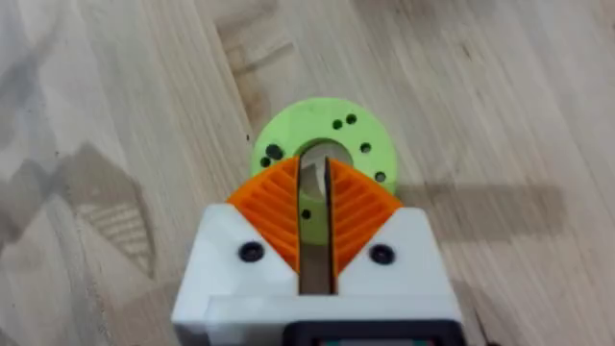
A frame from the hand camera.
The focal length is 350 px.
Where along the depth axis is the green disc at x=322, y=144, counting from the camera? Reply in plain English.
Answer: In this image, the depth of the green disc at x=322, y=144 is roughly 21.6cm.
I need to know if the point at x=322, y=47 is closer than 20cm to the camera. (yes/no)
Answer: No.
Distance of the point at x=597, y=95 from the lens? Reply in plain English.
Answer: The camera sees the point at x=597, y=95 at a depth of 21.6cm.
